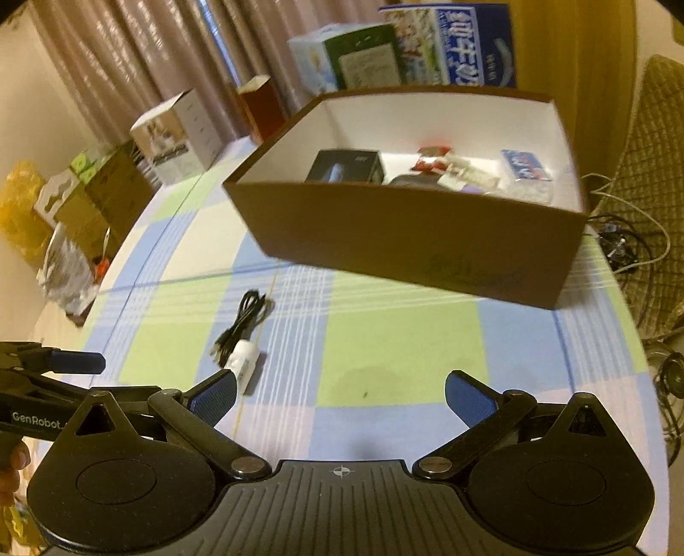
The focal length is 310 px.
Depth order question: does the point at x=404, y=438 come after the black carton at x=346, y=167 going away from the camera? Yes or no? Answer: No
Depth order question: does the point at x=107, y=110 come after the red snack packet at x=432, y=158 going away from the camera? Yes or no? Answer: Yes
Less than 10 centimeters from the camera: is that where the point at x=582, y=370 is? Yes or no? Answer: No
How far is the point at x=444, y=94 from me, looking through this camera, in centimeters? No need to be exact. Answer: I'd estimate 34 centimeters.
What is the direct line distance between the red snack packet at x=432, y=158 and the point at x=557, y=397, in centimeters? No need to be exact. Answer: Somewhere around 33 centimeters.
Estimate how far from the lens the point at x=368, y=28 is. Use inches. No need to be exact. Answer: Its depth is about 14 inches.
